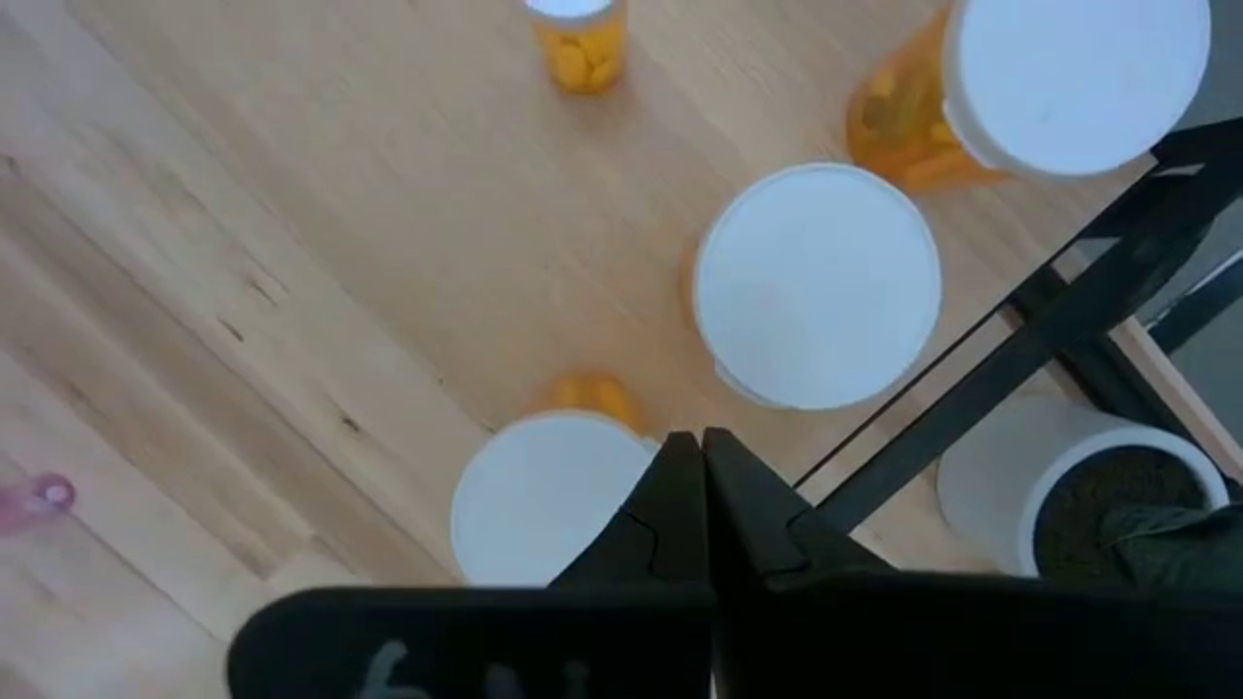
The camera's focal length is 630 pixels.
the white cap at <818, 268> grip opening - 4.4 cm
